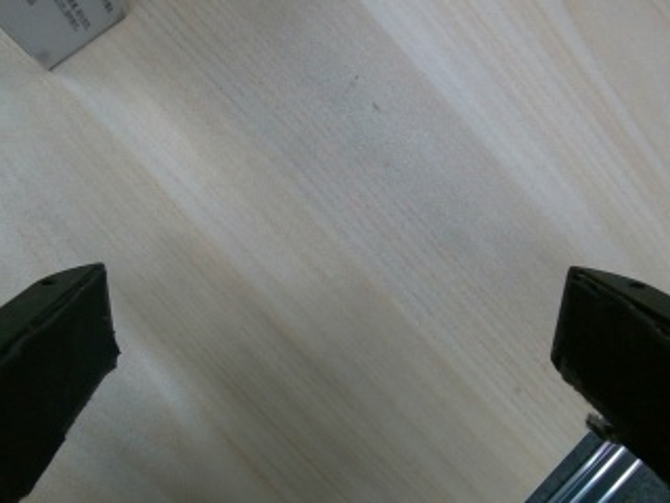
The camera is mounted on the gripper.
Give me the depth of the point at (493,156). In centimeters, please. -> 14.8
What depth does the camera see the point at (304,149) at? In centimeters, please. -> 13.5
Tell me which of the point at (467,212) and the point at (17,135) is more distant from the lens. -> point at (467,212)
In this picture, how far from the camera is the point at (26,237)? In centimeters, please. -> 11.9
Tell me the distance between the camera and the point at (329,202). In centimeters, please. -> 13.7
